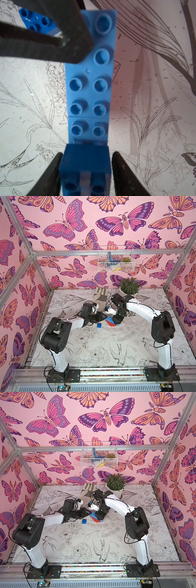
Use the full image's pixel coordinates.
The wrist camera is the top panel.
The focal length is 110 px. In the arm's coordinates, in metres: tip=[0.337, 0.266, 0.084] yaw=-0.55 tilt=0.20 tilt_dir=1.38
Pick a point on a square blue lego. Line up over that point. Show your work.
Square blue lego: pixel (85, 161)
Going straight down, the gripper lands at: (88, 158)
Error right in the picture ≈ -0.001 m
Error up in the picture ≈ 0.018 m (measured in the arm's xy plane; from this camera angle, the point appears below the landing spot)
Picture right, in the arm's axes = (cos(yaw), sin(yaw)) = (cos(-0.55), sin(-0.55)) = (0.853, -0.523)
Picture up, in the arm's axes = (-sin(yaw), cos(yaw)) = (0.523, 0.853)
Move = error right × picture right + error up × picture up = -0.001 × (0.853, -0.523) + 0.018 × (0.523, 0.853) = (0.009, 0.016) m
New position = tip + move = (0.337, 0.266) + (0.009, 0.016) = (0.346, 0.282) m
Distance to move = √(0.009² + 0.016²) = 0.018 m
Lined up before the move (within 0.02 m)? 0.018 < 0.02, so yes
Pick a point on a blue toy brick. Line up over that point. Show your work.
Blue toy brick: pixel (89, 94)
Going straight down, the gripper lands at: (88, 158)
Error right in the picture ≈ 0.001 m
Error up in the picture ≈ 0.054 m
Picture right, in the arm's axes = (cos(yaw), sin(yaw)) = (cos(-0.55), sin(-0.55)) = (0.853, -0.523)
Picture up, in the arm's axes = (-sin(yaw), cos(yaw)) = (0.523, 0.853)
Move = error right × picture right + error up × picture up = 0.001 × (0.853, -0.523) + 0.054 × (0.523, 0.853) = (0.029, 0.046) m
New position = tip + move = (0.337, 0.266) + (0.029, 0.046) = (0.366, 0.312) m
Distance to move = √(0.029² + 0.046²) = 0.054 m
Lined up before the move (within 0.02 m)? 0.054 ≥ 0.02, so no
